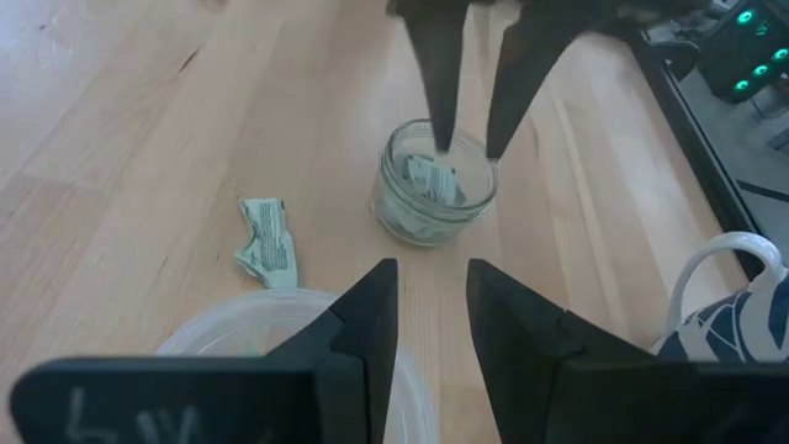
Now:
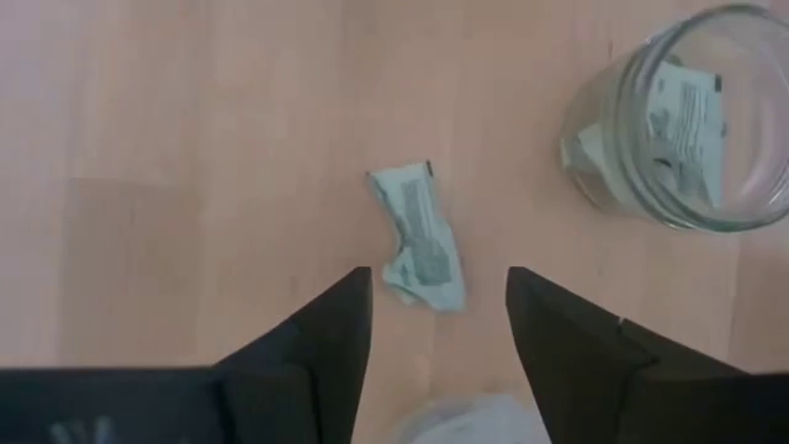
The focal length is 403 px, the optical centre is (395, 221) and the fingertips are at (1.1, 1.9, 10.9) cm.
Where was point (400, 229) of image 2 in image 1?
[254, 229]
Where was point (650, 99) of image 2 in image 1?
[411, 171]
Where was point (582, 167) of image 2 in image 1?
[386, 215]
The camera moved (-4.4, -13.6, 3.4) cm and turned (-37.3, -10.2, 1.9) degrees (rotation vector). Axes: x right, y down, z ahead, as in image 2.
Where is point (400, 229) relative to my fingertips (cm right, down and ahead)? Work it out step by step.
Match in image 1: (254, 229)
Lens distortion: small
With the camera's turn undone = (254, 229) rotated by (37.3, 10.2, -1.9) degrees = (306, -61)
Shift in y = -61 - 229 = -290 px
Pixels from centre = -61 - 221 = -282 px
Depth = (focal length × move down - pixels from centre × move ahead) / shift = (403 × (-13.6) - (-282) × 3.4) / (-290) = (-5480.8 - (-958.8)) / (-290) = -4522 / (-290) = 15.6 cm
Right of the camera = (x - centre x) × depth / focal length = (400 - 395) × 15.6 / 403 = 0.2 cm
Down from the camera = (y - centre y) × depth / focal length = (229 - 221) × 15.6 / 403 = 0.3 cm
From the fingertips = (right, down, depth) - fingertips = (0.2, 0.3, 15.6) - (1.1, 1.9, 10.9) = (-0.9, -1.6, 4.7) cm
Between the fingers? no
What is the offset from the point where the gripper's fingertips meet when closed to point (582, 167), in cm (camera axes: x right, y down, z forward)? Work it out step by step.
Match in image 1: (386, 215)
Lens distortion: small
With the camera's turn undone = (386, 215) rotated by (37.3, 10.2, -1.9) degrees = (463, -100)
Shift in y = -100 - 167 = -267 px
Pixels from centre = -100 - 221 = -321 px
Depth = (focal length × move down - pixels from centre × move ahead) / shift = (403 × (-13.6) - (-321) × 3.4) / (-267) = (-5480.8 - (-1091.4)) / (-267) = -4389.4 / (-267) = 16.4 cm
Right of the camera = (x - centre x) × depth / focal length = (582 - 395) × 16.4 / 403 = 7.6 cm
Down from the camera = (y - centre y) × depth / focal length = (167 - 221) × 16.4 / 403 = -2.2 cm
From the fingertips = (right, down, depth) - fingertips = (7.6, -2.2, 16.4) - (1.1, 1.9, 10.9) = (6.5, -4.1, 5.5) cm
Between the fingers? no
